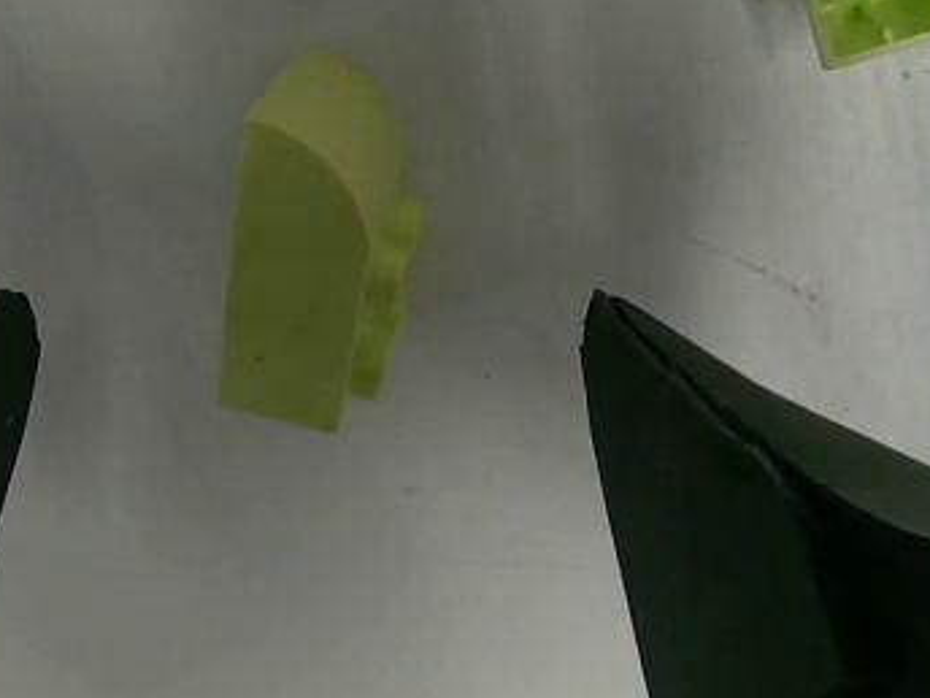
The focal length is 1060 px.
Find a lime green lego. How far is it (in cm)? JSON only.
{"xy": [331, 223], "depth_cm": 14.1}
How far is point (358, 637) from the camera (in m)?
0.217
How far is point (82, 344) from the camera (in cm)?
19.8
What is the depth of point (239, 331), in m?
0.151
